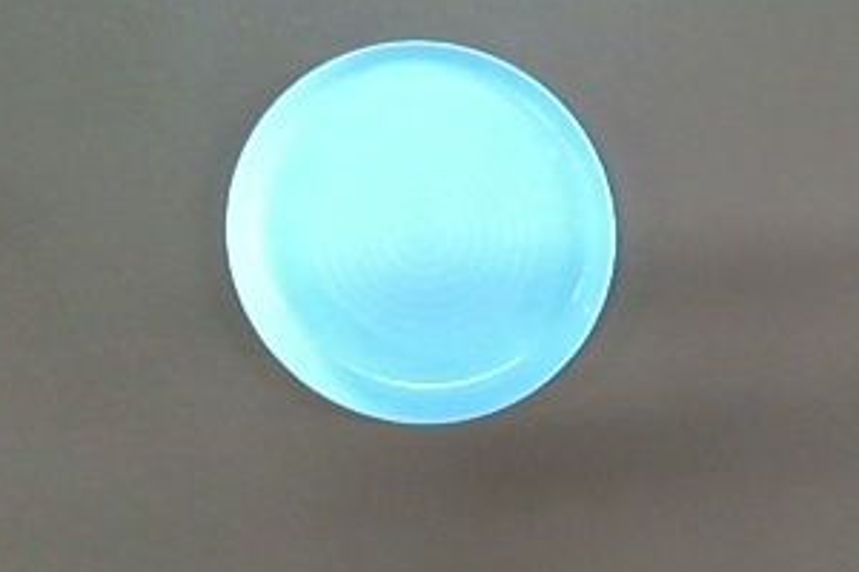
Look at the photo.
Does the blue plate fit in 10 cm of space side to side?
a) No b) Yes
a
